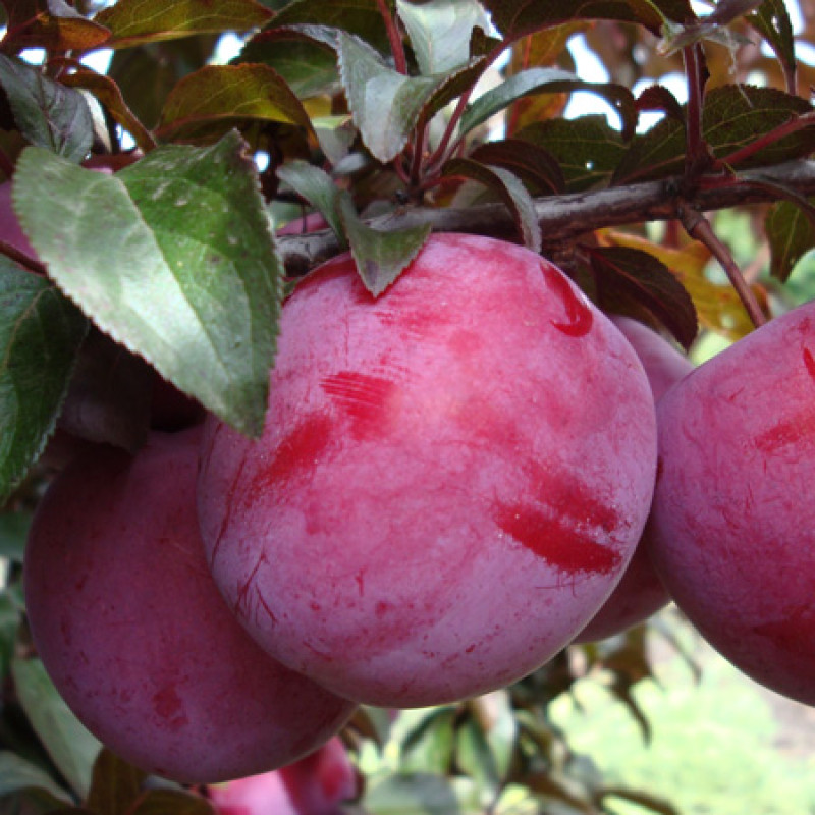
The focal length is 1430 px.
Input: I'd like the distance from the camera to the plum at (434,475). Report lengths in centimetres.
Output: It's roughly 15.1 cm from the lens.
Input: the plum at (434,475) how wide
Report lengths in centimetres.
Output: 5.1 cm wide.
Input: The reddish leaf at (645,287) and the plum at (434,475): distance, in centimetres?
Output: I get 6.6 cm.
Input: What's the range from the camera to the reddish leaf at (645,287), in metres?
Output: About 0.204 m from the camera.
